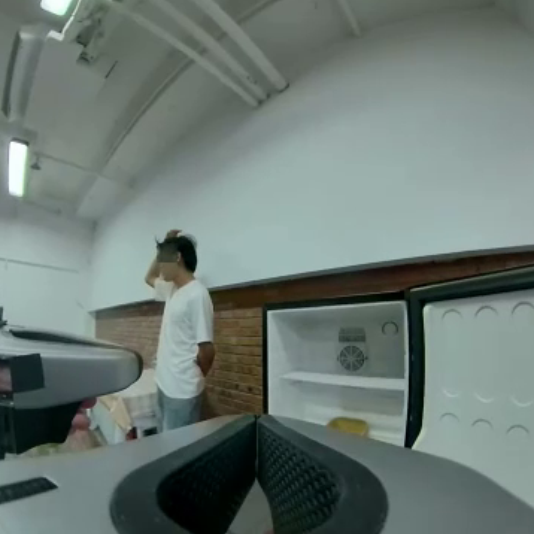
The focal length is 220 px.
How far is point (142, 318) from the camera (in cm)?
219.2
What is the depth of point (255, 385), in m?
1.310
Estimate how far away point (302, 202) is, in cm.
111.1
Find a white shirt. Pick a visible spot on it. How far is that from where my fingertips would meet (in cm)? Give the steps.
Where the fingertips would meet: at (251, 406), depth ≈ 10.7 cm
White shirt: at (188, 311), depth ≈ 116.1 cm
Ahead = object depth − fingertip depth = 116.1 − 10.7 = 105.4 cm
Right of the fingertips ≈ -40.0 cm
Down from the fingertips ≈ 0.0 cm
Total distance = √(ahead² + right² + down²) = √(105.4² + (-40.0)² + 0.0²) = 112.7 cm
